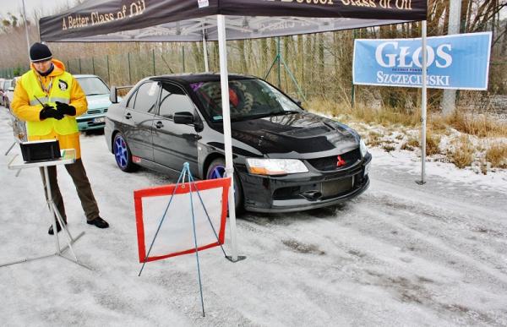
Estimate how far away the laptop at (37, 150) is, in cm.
383.4
